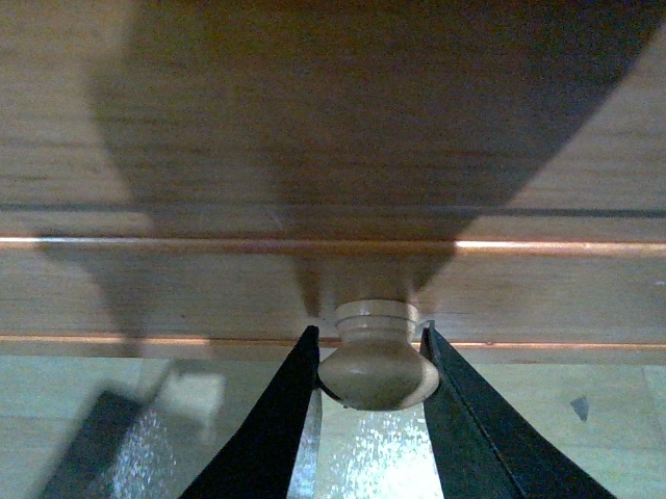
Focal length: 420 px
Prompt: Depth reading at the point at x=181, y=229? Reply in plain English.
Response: The point at x=181, y=229 sits about 6.6 centimetres away.

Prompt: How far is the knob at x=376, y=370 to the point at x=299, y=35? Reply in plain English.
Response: They're about 5.9 centimetres apart.

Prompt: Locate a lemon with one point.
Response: This photo doesn't show any lemon.

